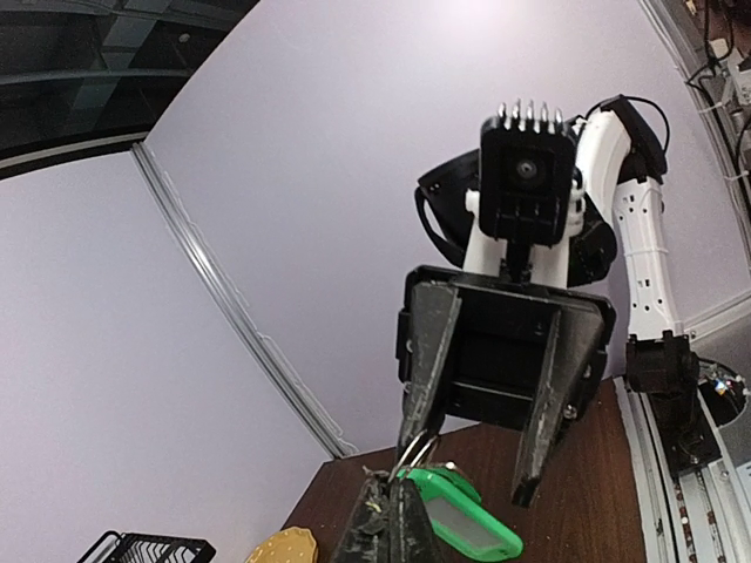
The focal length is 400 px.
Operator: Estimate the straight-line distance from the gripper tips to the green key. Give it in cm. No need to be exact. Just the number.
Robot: 3
